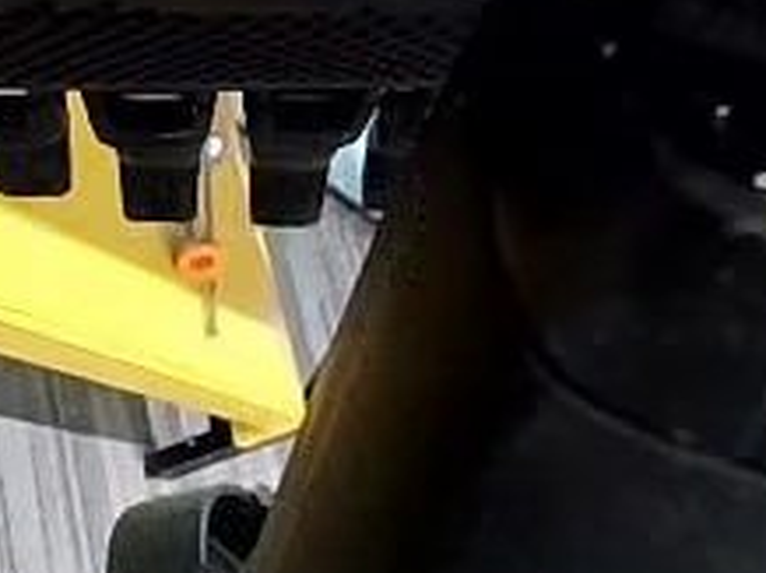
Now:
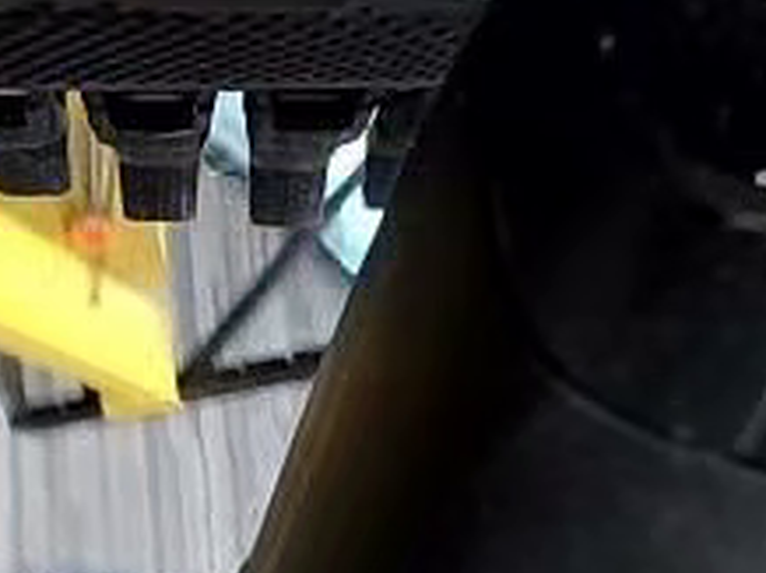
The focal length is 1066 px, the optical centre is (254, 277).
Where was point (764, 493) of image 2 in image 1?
on the gripper
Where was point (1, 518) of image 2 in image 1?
hidden
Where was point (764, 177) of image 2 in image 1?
on the gripper
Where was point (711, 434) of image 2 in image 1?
on the gripper
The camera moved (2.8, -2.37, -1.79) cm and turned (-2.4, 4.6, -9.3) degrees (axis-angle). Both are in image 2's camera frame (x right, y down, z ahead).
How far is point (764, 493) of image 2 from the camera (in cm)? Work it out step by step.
Same point in image 1: it moves with the camera, so can't triangulate
Depth ≈ 6.1 cm
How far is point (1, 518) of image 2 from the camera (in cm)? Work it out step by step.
Same point in image 1: hidden, so can't triangulate
Depth ≈ 102.9 cm
